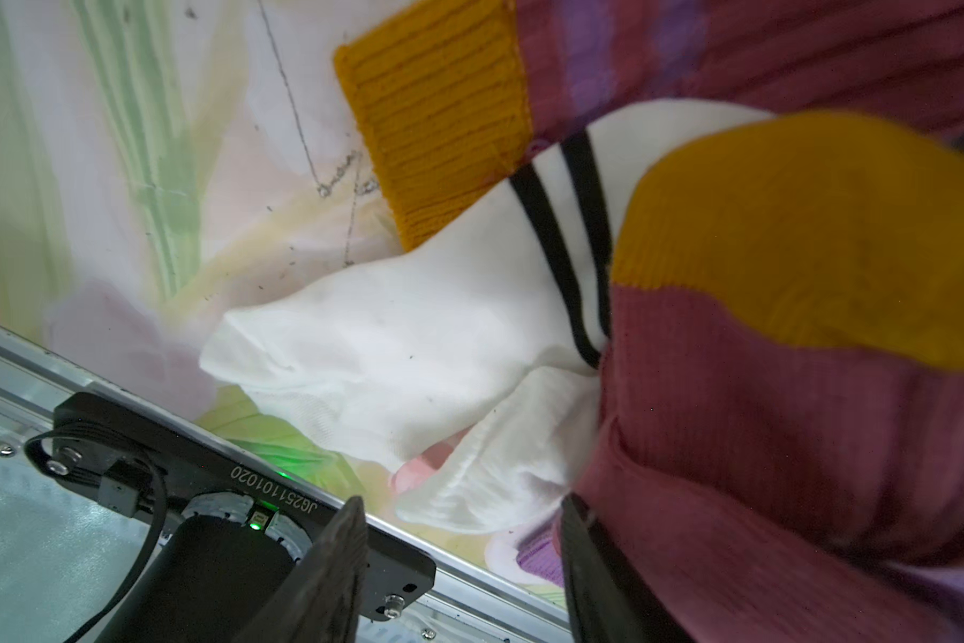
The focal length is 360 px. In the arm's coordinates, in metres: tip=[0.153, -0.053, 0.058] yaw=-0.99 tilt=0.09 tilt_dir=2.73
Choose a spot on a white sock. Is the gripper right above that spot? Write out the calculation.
White sock: pixel (403, 344)
Going straight down, the gripper lands at: (473, 391)
Error right in the picture ~ -0.025 m
Error up in the picture ~ 0.019 m
Picture right, in the arm's axes = (cos(yaw), sin(yaw)) = (cos(-0.99), sin(-0.99)) = (0.549, -0.836)
Picture up, in the arm's axes = (-sin(yaw), cos(yaw)) = (0.836, 0.549)
Move = error right * picture right + error up * picture up = -0.025 * (0.549, -0.836) + 0.019 * (0.836, 0.549) = (0.002, 0.031) m
Target = tip + move = (0.153, -0.053) + (0.002, 0.031) = (0.155, -0.022) m
Distance to move = sqrt(0.002**2 + 0.031**2) = 0.031 m
Lined up (within 0.02 m)? 0.031 >= 0.02, so no
